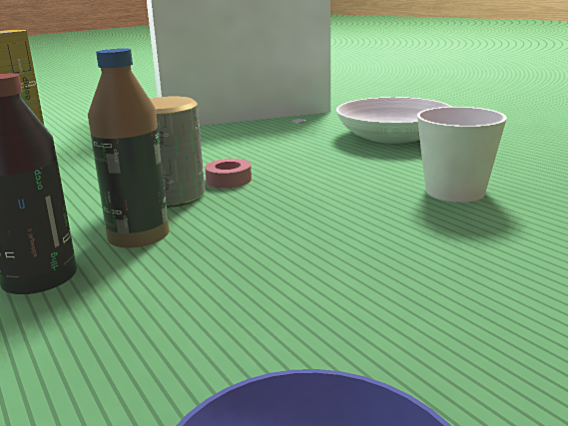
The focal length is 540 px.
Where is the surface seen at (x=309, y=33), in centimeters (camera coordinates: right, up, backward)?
(4.5, 30.9, -92.1)

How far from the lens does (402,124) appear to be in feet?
2.39

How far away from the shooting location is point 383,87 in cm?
118.8

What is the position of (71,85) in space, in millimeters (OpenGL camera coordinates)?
(-556, 334, -1382)

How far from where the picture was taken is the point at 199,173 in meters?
0.60

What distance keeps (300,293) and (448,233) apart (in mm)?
171

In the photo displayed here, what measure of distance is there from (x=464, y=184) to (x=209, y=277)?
0.945 feet

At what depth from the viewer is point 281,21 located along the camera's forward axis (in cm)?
90.0

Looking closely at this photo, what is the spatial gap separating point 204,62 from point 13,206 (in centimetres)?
55.0

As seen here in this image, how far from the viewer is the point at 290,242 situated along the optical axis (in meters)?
0.51

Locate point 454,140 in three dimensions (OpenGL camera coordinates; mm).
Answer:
(170, 73, -547)

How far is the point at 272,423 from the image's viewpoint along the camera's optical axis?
0.950 feet

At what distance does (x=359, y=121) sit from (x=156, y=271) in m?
0.40

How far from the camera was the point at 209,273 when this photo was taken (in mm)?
457

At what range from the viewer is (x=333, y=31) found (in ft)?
8.24

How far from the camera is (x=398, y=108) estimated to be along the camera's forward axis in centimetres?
87.6

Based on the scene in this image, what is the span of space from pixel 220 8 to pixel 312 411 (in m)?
0.73
